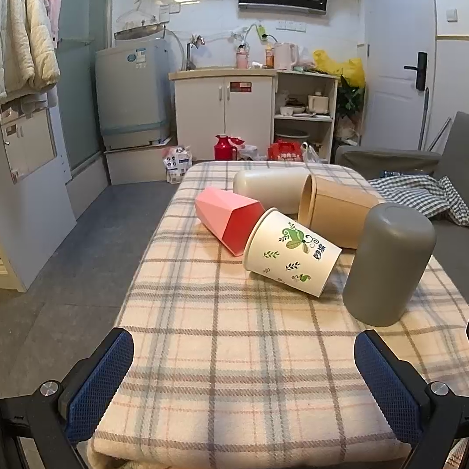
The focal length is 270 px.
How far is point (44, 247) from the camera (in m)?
1.091
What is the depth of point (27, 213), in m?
0.950
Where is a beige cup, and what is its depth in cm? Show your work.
Pixel: (283, 250)
Opposite edges: (250, 234), (330, 273)
Span in pixels = sqrt((330 - 250)**2 + (273 - 234)**2) = 89 px
True span ~ 8.2 cm
Depth = focal length * true span / span in pixels = 270 * 8.2 / 89 = 24.9 cm
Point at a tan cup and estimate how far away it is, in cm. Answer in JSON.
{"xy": [334, 210], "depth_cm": 28.8}
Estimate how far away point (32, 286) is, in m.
0.965
